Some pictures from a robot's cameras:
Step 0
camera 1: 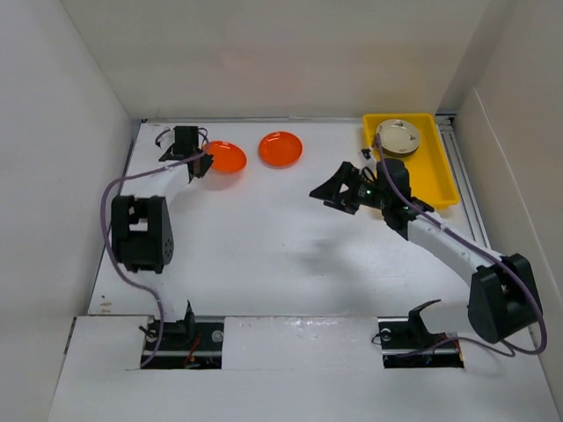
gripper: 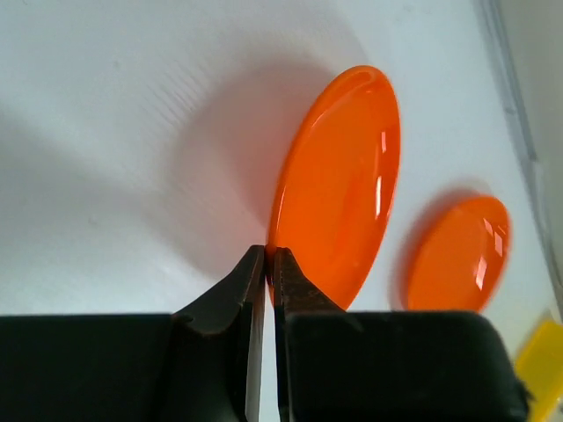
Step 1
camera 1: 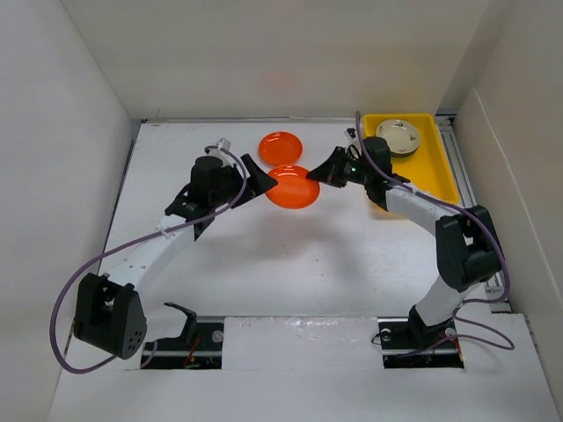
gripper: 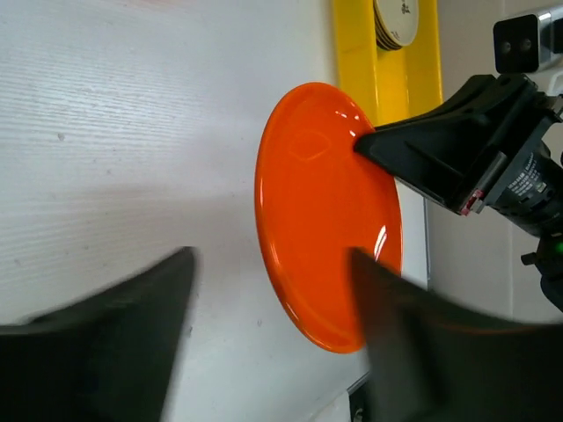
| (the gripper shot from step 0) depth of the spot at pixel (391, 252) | 308 millimetres |
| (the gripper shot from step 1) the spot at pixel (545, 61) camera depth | 246 millimetres |
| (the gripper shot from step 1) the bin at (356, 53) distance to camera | 471 millimetres |
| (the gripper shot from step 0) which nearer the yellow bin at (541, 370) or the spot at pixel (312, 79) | the spot at pixel (312, 79) |
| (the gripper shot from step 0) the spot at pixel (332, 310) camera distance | 80 millimetres |
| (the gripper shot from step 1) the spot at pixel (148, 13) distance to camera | 298 millimetres |
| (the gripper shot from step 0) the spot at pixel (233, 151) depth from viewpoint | 208 millimetres |
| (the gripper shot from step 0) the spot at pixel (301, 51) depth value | 213 millimetres |
